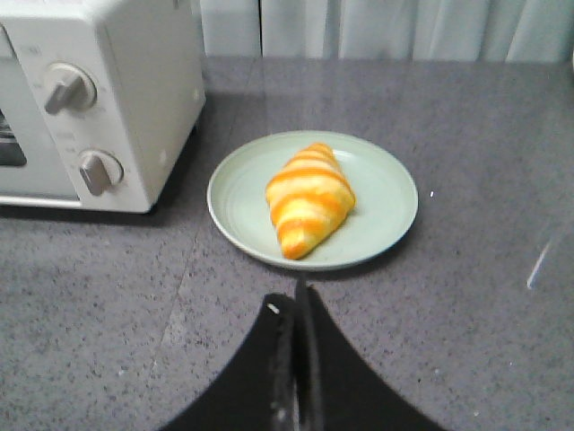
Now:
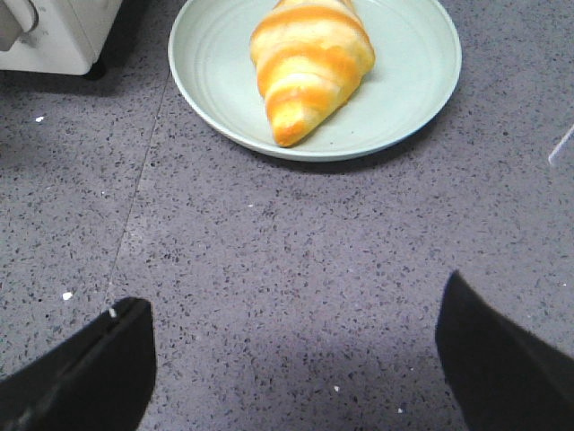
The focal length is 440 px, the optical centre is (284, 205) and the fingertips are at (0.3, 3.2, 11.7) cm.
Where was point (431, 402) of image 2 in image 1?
out of view
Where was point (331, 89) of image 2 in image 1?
[324, 220]
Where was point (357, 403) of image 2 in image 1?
out of view
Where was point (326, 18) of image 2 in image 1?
[318, 174]
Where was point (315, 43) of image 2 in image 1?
[311, 190]
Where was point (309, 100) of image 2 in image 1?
[308, 227]
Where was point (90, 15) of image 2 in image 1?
[155, 173]
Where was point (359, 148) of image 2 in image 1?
[346, 260]
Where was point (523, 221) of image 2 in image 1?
[475, 316]
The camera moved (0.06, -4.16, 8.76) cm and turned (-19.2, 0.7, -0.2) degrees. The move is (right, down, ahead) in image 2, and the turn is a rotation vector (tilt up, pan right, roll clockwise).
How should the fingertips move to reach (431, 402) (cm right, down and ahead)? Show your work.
In image 1: out of view, so can't triangulate
Depth by eye: about 21.5 cm
Right of the camera: about 7.1 cm
Down from the camera: about 9.5 cm
Offset = (right, down, depth) - fingertips = (7.1, 9.5, 21.5) - (0.3, 3.2, 11.7) = (6.8, 6.3, 9.8) cm
Would closing now pinch that exact spot? no
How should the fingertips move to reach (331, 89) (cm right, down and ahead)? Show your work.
In image 1: (324, 220)
Lens distortion: small, but the parallax is too slight for a reliable depth
Depth by eye: about 27.6 cm
Right of the camera = (x - centre x) * depth / focal length = (331 - 284) * 27.6 / 440 = 2.9 cm
Down from the camera = (y - centre y) * depth / focal length = (89 - 205) * 27.6 / 440 = -7.3 cm
Offset = (right, down, depth) - fingertips = (2.9, -7.3, 27.6) - (0.3, 3.2, 11.7) = (2.6, -10.5, 15.9) cm
Would closing now pinch that exact spot? no
